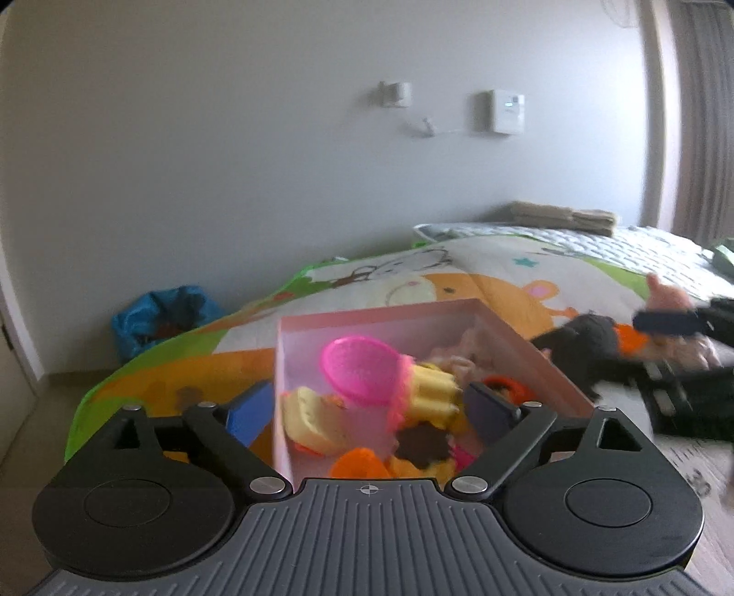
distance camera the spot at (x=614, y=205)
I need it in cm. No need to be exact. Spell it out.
One hundred twenty-eight centimetres.
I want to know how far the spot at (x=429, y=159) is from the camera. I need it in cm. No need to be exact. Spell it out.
One hundred two centimetres.
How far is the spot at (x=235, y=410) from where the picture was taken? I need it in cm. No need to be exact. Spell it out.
Ten centimetres.
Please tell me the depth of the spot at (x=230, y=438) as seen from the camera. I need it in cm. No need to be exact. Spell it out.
Eight centimetres.
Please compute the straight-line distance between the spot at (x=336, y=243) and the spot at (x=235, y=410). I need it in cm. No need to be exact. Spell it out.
Ninety-seven centimetres.
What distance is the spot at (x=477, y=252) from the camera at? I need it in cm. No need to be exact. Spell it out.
Sixty centimetres.
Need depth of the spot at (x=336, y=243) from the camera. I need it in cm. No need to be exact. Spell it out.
One hundred five centimetres.
